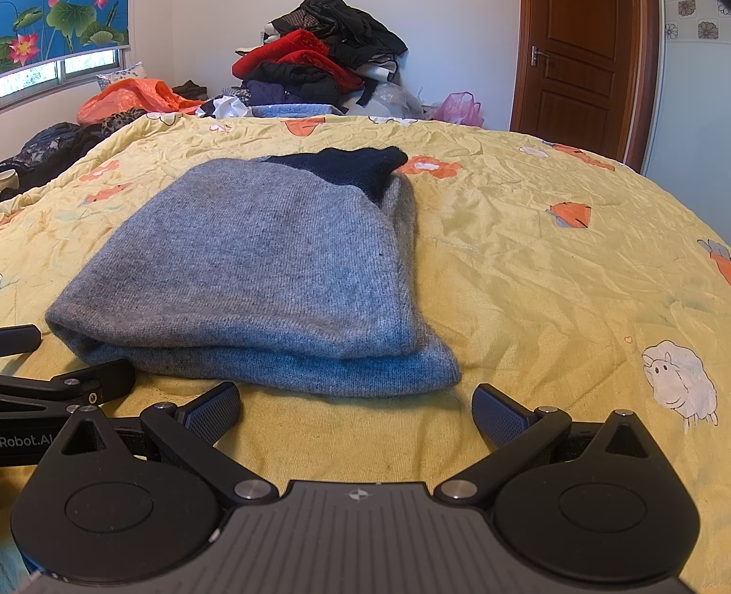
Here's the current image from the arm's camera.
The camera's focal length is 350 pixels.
the brown wooden door at (574, 60) or the orange plastic bag at (131, 98) farther away:
The brown wooden door
sensor-to-pink bag at (458, 107) distance:
6 feet
pixel (450, 28) camera distance:
6 feet
estimated depth of pixel (562, 113):
6 feet
real distance the orange plastic bag at (131, 98) to the pink bag at (458, 107):
6 feet
